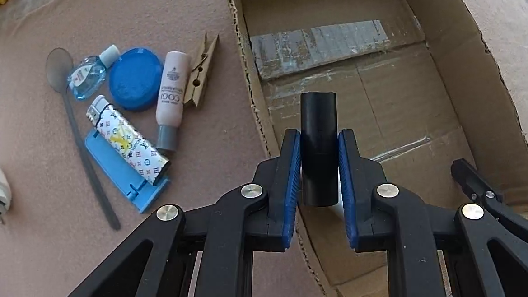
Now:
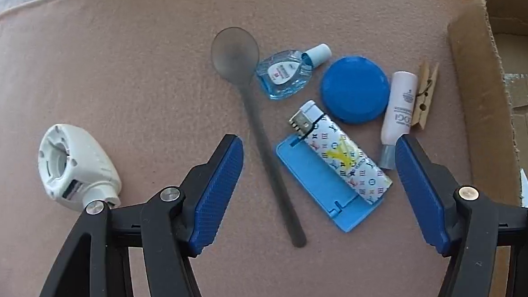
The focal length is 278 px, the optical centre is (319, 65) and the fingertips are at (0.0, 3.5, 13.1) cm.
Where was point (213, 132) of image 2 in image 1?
[52, 136]
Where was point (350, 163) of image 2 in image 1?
[127, 145]
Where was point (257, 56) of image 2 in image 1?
[71, 68]
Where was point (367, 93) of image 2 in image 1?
[141, 79]
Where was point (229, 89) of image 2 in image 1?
[59, 99]
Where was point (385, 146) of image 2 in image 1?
[159, 126]
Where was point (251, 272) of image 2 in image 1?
[91, 256]
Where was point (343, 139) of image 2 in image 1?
[121, 124]
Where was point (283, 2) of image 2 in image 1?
[95, 18]
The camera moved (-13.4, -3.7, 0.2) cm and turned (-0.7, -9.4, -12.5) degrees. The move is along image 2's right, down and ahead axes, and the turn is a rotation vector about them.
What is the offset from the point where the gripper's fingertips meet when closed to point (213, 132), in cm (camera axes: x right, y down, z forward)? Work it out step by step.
Same point in image 1: (52, 136)
Lens distortion: too large to triangulate
Depth by eye ≈ 18.1 cm
Right of the camera ≈ -7.5 cm
Down from the camera ≈ 4.7 cm
Offset = (right, down, depth) − fingertips = (-7.5, 4.7, 18.1) − (0.0, 3.5, 13.1) = (-7.5, 1.2, 5.0) cm
Is that point where the fingertips would close? no
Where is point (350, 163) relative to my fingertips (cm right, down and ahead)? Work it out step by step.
Same point in image 1: (127, 145)
Lens distortion: too large to triangulate
Depth by eye ≈ 17.1 cm
Right of the camera ≈ 2.0 cm
Down from the camera ≈ 6.3 cm
Offset = (right, down, depth) − fingertips = (2.0, 6.3, 17.1) − (0.0, 3.5, 13.1) = (2.0, 2.8, 4.0) cm
Is that point where the fingertips would close? no
